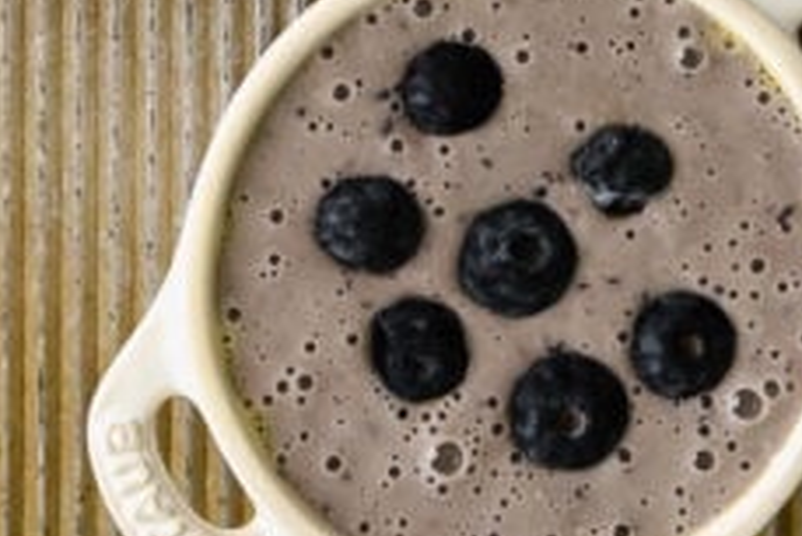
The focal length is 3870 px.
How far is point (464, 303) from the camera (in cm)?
55.7
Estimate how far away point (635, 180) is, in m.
0.554
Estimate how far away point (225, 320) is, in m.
0.557
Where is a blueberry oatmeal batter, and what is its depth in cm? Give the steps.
Location: (530, 271)
Edges: (313, 506), (737, 40)
Apparent size = √((737 − 313)² + (506 − 40)²) = 630 px
True size ≈ 9.1 cm
Distance = focal length × true size ÷ apparent size = 3870 × 9.1 ÷ 630 = 55.9 cm
